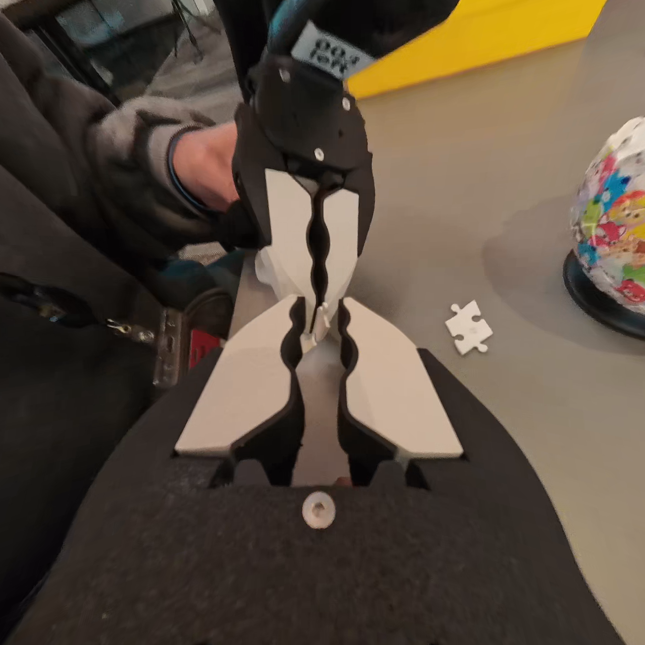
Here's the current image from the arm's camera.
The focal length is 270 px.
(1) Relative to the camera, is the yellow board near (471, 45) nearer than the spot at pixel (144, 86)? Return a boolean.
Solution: True
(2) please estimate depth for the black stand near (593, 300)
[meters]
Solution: Around 0.176 meters
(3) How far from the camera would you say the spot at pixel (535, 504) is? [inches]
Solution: Around 2.1 inches
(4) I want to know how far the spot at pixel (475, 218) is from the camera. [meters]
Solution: Around 0.235 meters
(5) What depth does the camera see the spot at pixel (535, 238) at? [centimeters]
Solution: Around 21.2 centimeters
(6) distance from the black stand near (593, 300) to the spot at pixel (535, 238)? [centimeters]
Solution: Around 6.3 centimeters
